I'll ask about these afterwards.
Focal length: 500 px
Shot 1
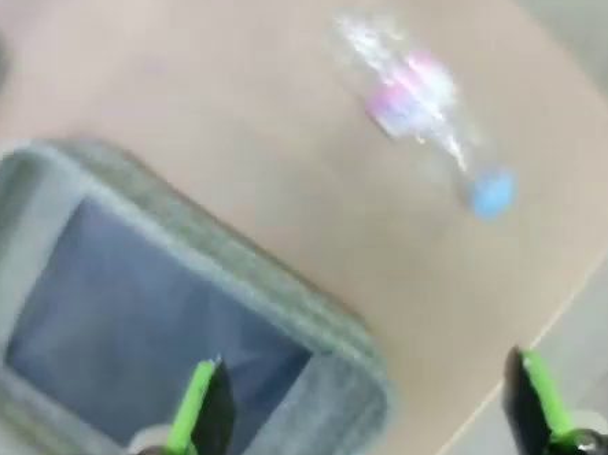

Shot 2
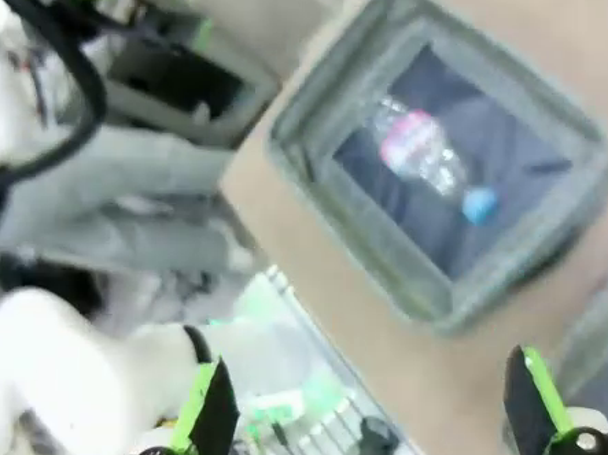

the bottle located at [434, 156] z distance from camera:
17.1 inches.
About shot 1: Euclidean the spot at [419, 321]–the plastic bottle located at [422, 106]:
6.4 inches.
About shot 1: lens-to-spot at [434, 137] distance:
13.9 inches.
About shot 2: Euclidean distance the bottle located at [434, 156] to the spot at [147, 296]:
74.9 inches.
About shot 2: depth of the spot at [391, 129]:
17.9 inches.
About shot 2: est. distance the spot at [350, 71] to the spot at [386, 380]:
12.8 inches.
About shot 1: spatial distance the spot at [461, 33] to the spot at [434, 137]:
3.3 inches.
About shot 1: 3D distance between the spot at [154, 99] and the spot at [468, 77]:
9.0 inches.
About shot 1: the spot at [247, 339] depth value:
14.1 inches.
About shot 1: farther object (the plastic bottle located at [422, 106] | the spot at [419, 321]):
The spot at [419, 321].
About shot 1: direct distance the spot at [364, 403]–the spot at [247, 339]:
3.8 inches.
